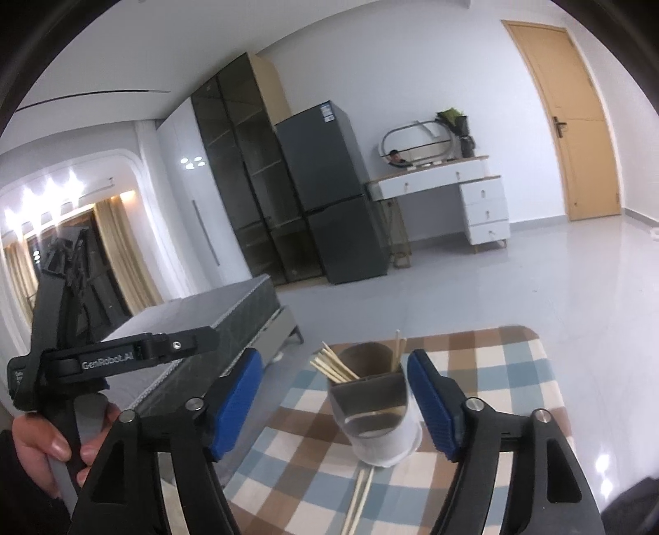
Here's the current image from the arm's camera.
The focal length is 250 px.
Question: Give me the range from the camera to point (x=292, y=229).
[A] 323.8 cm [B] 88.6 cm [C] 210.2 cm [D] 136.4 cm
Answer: [C]

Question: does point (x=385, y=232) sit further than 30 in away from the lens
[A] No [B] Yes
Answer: [B]

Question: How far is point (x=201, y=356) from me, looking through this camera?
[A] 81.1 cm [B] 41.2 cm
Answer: [A]

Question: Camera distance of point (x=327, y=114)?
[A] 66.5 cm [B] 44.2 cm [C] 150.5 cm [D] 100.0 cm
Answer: [C]

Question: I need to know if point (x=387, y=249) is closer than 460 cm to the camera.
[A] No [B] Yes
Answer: [B]

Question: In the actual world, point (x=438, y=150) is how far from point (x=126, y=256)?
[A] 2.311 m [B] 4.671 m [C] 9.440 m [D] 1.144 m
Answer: [B]

